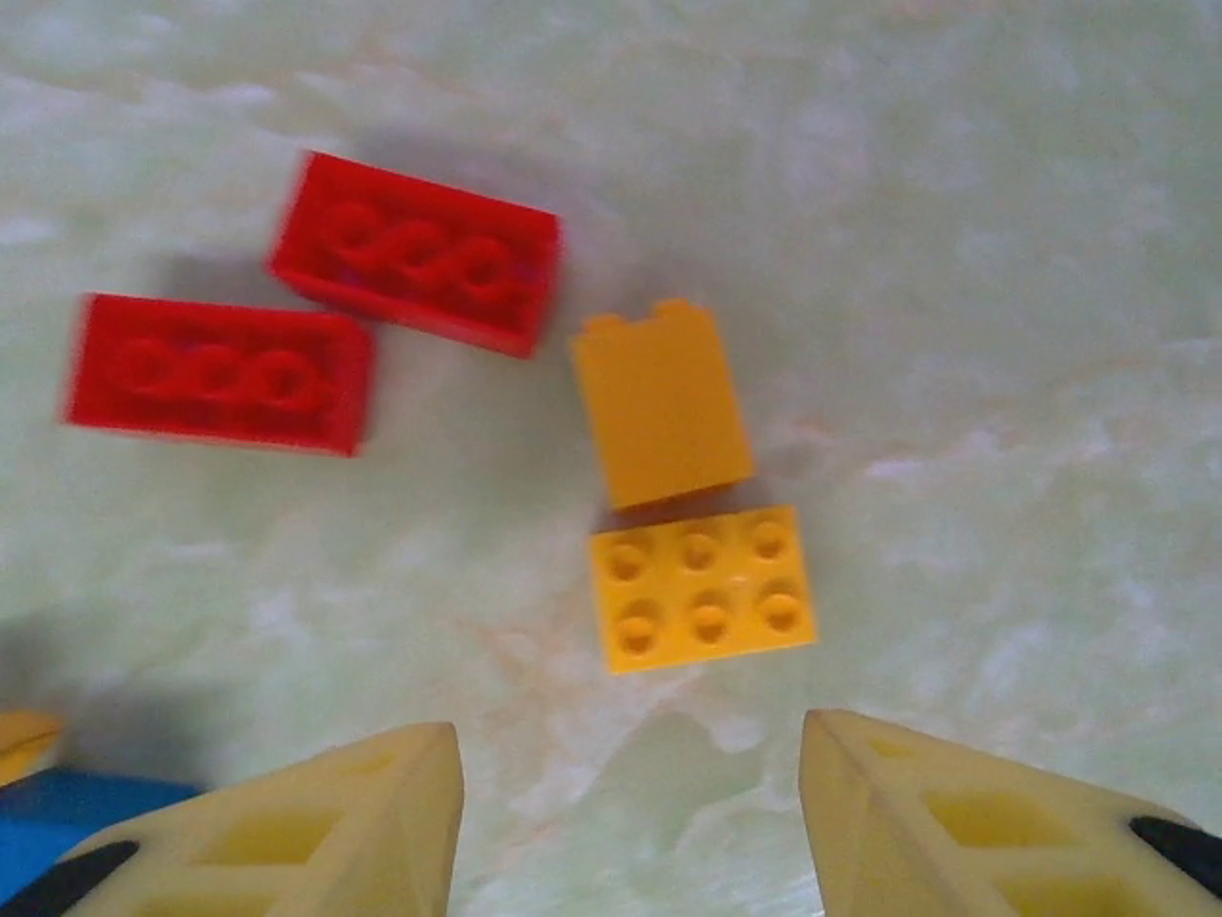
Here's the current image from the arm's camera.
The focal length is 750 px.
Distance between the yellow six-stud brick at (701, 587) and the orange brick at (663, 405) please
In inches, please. I'd say 1.6 inches.
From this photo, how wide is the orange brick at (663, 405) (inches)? I'd estimate 1.3 inches.
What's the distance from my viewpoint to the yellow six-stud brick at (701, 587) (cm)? It's 16.8 centimeters away.
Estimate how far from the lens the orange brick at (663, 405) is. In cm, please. It's about 16.1 centimeters away.
